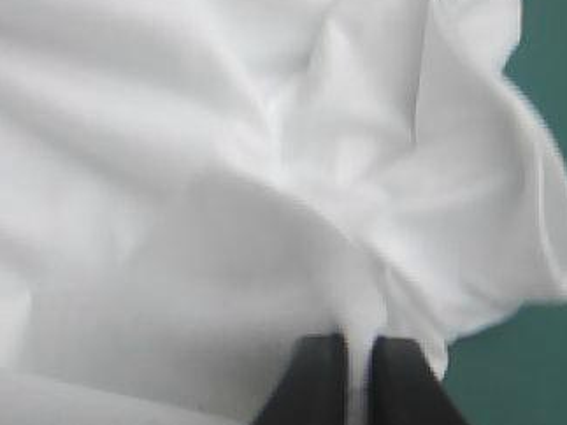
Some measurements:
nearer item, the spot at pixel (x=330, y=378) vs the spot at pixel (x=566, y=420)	spot at pixel (x=330, y=378)
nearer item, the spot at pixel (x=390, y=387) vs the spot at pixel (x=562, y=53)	spot at pixel (x=390, y=387)
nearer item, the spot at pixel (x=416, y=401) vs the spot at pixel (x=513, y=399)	spot at pixel (x=416, y=401)
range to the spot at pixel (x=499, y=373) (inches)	12.6
